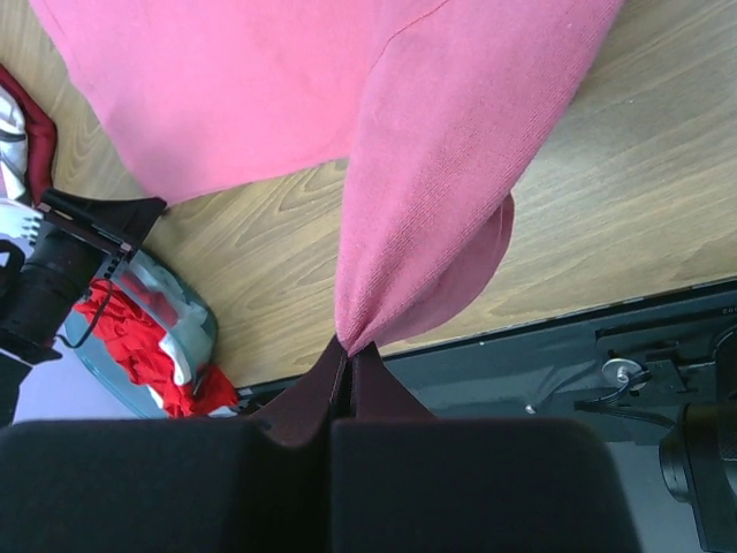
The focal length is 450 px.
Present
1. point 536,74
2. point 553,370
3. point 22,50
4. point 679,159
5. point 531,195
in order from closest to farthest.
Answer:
point 536,74, point 679,159, point 531,195, point 553,370, point 22,50

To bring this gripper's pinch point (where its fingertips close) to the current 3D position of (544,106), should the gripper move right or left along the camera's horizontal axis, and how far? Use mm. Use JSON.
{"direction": "right", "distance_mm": 68}

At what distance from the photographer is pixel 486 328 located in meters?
0.39

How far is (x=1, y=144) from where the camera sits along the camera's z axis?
1.842 feet

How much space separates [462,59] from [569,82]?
0.04 m

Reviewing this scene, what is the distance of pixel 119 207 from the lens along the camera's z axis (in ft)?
1.58

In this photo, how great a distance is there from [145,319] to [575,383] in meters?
0.49

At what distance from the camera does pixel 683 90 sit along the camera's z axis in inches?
9.25

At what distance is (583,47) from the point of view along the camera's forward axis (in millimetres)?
166

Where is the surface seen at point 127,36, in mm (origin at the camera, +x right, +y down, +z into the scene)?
(-230, -228, 421)

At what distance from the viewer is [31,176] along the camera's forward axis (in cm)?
62.4

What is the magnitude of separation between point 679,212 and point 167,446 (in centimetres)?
31.1

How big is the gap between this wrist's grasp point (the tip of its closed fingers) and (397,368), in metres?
0.34

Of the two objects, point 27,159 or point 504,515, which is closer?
point 504,515

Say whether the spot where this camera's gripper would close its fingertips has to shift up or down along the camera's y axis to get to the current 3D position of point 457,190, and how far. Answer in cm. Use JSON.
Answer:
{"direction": "up", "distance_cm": 4.9}

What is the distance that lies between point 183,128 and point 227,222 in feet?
0.34

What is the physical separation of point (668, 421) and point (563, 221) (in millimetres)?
179

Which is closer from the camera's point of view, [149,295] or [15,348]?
[15,348]

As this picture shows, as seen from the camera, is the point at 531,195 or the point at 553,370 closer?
the point at 531,195

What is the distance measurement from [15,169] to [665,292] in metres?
0.75

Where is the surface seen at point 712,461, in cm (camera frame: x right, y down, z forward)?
(14.9, 8.0, 19.6)

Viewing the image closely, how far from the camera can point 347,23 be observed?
1.005 ft

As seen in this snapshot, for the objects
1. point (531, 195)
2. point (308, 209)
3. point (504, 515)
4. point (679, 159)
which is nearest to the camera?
point (504, 515)

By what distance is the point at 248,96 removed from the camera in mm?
385

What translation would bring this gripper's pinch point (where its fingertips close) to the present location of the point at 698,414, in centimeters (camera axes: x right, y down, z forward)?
(16.1, 4.4, 6.2)

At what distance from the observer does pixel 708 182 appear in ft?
0.82

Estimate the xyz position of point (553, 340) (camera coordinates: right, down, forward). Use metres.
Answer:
(0.146, 0.049, 0.362)
